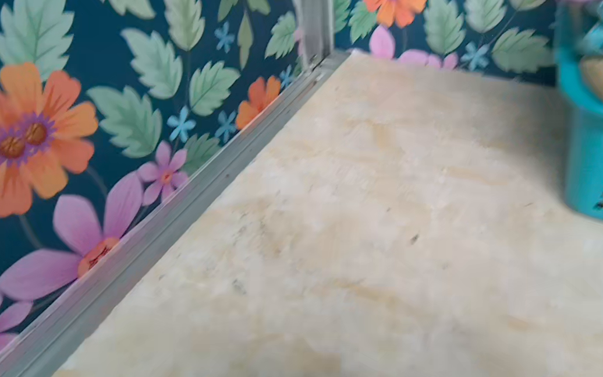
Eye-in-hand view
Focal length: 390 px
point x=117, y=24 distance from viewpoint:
33 cm
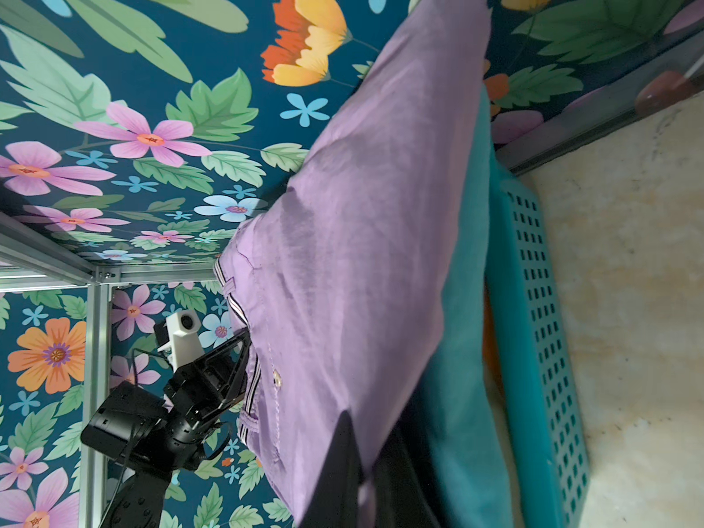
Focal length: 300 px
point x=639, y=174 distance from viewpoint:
17 cm
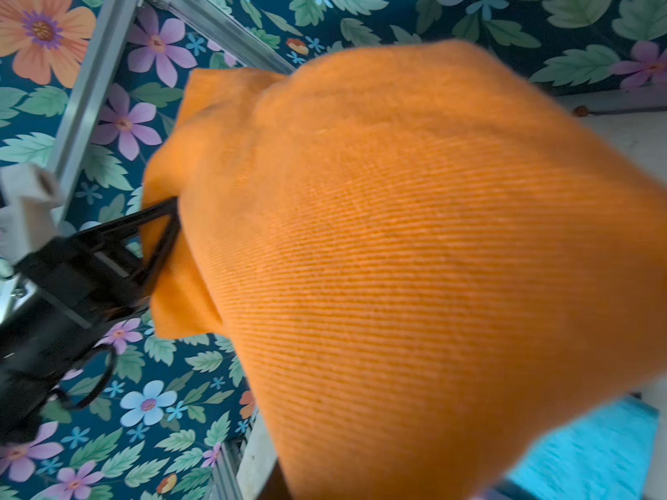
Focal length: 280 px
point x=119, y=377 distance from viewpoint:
51 cm
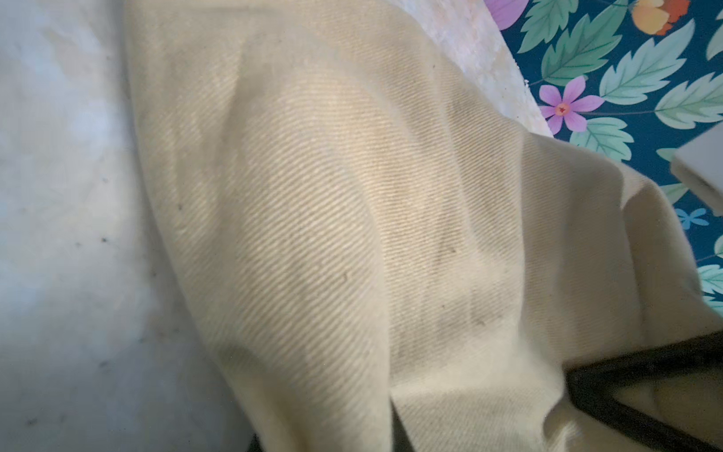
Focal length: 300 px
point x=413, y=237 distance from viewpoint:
10 cm
